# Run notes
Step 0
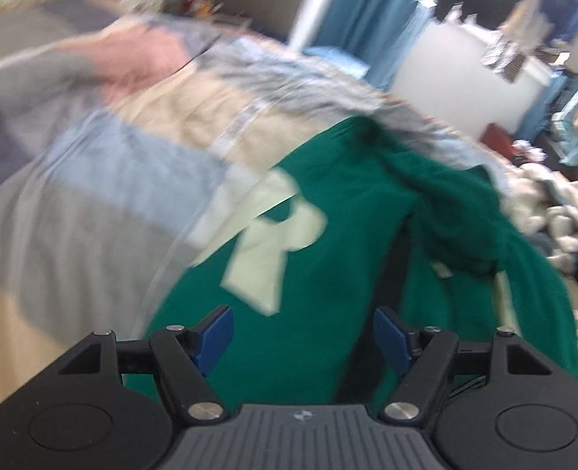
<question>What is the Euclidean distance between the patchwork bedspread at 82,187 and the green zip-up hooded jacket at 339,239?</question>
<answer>0.316 m.</answer>
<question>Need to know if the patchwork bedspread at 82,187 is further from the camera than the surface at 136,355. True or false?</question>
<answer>True.</answer>
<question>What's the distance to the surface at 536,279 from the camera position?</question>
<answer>0.468 m.</answer>
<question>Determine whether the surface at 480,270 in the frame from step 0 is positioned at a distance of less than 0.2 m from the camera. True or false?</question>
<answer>False.</answer>
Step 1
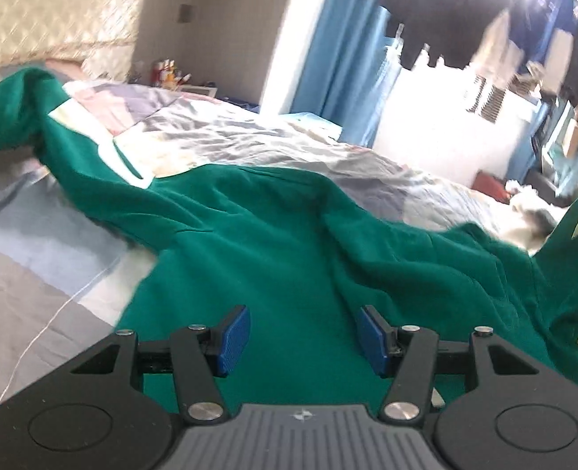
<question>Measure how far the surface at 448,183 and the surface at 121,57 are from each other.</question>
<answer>1.150 m.</answer>
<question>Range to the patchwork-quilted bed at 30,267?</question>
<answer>0.265 m.</answer>
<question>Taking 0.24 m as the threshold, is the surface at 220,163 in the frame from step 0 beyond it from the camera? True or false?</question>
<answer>True.</answer>
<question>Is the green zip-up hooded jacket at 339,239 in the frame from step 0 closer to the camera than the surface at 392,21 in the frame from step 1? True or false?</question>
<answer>True.</answer>
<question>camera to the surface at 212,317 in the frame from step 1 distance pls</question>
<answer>0.265 m.</answer>
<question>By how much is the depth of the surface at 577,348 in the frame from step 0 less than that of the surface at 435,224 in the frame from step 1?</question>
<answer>0.246 m.</answer>
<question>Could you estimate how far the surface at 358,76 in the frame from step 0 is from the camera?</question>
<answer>1.499 m.</answer>
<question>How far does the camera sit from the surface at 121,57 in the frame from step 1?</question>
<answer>0.952 m.</answer>
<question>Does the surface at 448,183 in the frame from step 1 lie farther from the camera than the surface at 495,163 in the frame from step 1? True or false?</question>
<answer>False.</answer>
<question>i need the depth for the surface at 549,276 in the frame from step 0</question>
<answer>0.468 m.</answer>
